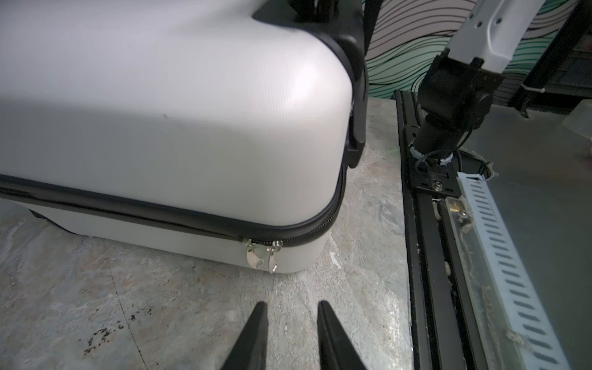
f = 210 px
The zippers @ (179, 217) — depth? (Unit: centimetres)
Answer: 13.9 centimetres
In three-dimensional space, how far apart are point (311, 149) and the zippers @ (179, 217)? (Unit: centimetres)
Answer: 10.0 centimetres
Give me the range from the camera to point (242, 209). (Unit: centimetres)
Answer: 13.0 centimetres
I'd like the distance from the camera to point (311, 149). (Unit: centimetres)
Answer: 10.2 centimetres
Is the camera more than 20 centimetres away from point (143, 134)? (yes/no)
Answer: no
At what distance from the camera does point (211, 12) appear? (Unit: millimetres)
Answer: 119 millimetres
